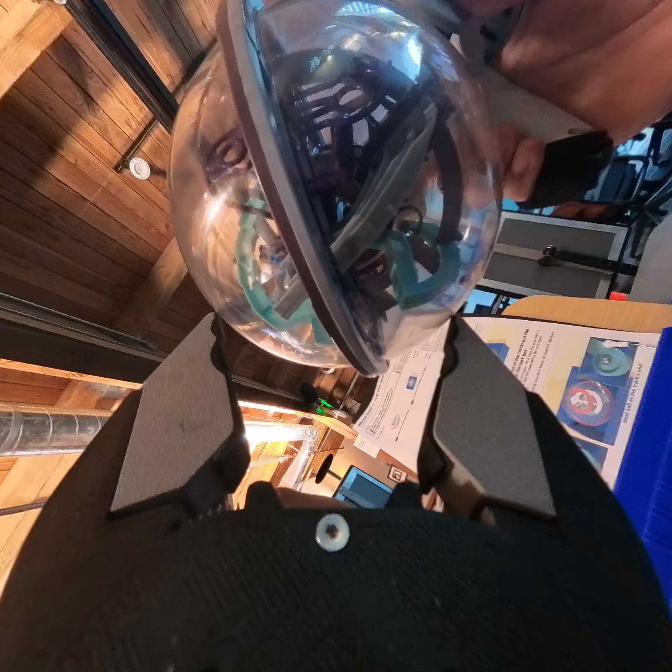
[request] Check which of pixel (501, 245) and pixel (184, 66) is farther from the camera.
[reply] pixel (184, 66)
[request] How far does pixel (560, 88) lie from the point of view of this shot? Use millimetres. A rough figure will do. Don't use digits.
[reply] one hundred thirty-eight millimetres
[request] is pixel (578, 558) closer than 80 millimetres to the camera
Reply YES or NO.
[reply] YES
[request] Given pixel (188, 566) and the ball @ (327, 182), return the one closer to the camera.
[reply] pixel (188, 566)
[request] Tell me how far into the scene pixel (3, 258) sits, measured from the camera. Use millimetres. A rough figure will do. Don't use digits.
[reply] one thousand six hundred forty-four millimetres
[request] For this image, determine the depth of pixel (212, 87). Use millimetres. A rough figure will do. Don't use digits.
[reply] eighty-six millimetres
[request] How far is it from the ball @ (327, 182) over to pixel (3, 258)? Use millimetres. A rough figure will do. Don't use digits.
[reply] two thousand five hundred twenty-three millimetres
